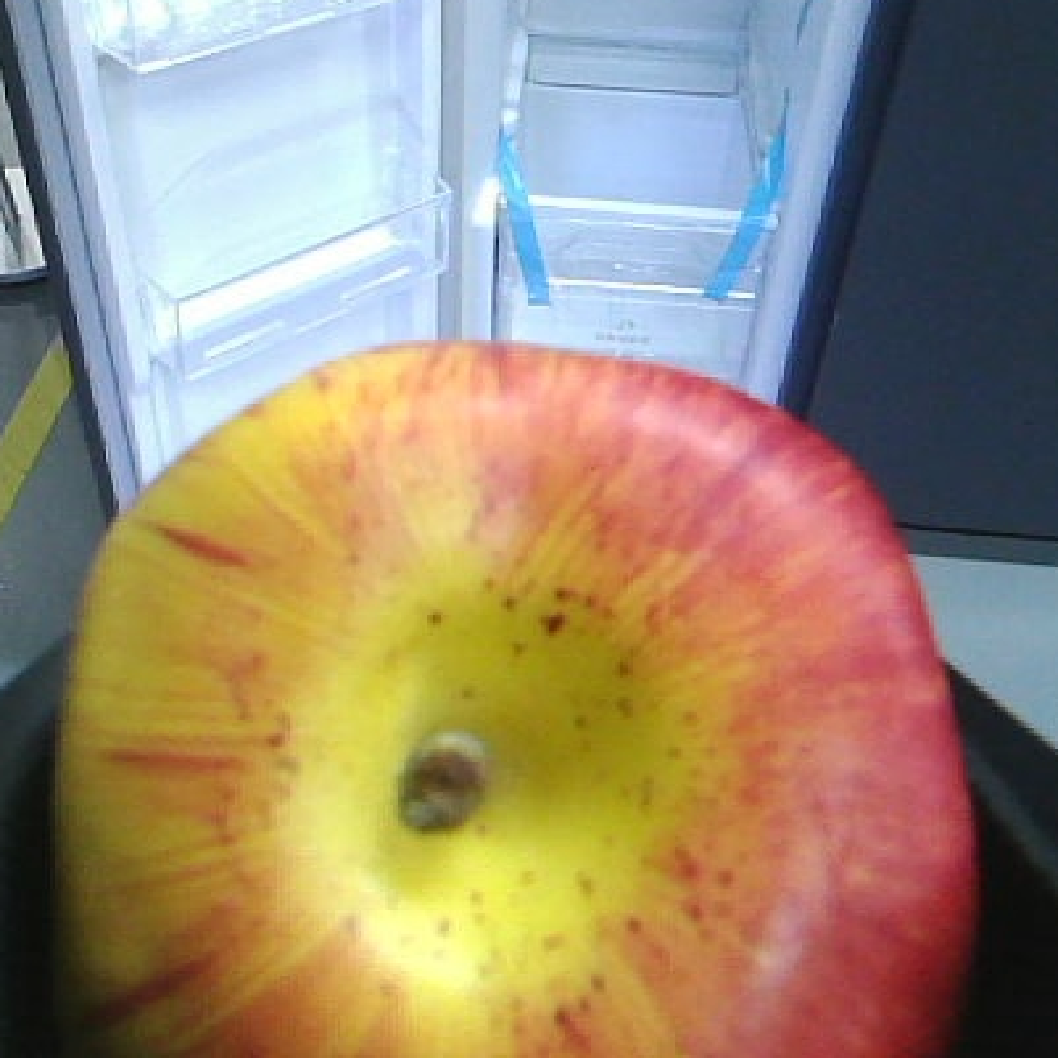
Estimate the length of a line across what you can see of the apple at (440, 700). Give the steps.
Physical span ≈ 6.0 cm
Edge pixels: (64, 700), (948, 700)
Span in the image = 948 - 64 = 884 px
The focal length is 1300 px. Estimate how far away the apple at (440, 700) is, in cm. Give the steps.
Distance = focal length * physical span / span in the image = 1300 * 6.0 / 884 = 8.8 cm
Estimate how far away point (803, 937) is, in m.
0.08
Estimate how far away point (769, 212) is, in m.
1.38
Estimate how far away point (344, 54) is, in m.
1.07
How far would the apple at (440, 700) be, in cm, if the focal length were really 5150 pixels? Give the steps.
Distance = focal length * physical span / span in the image = 5150 * 6.0 / 884 = 35.0 cm
